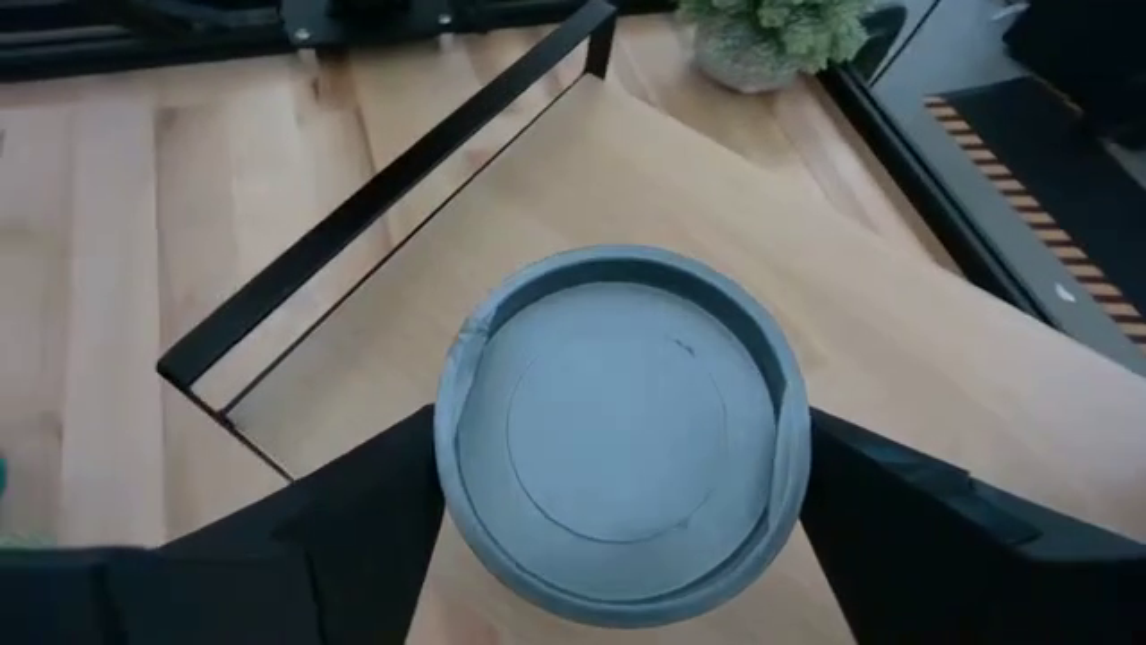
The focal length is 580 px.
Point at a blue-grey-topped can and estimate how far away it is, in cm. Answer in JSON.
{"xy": [622, 439], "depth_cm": 10.5}
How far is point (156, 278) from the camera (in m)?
0.348
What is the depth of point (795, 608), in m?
0.159
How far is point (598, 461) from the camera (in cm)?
10.4
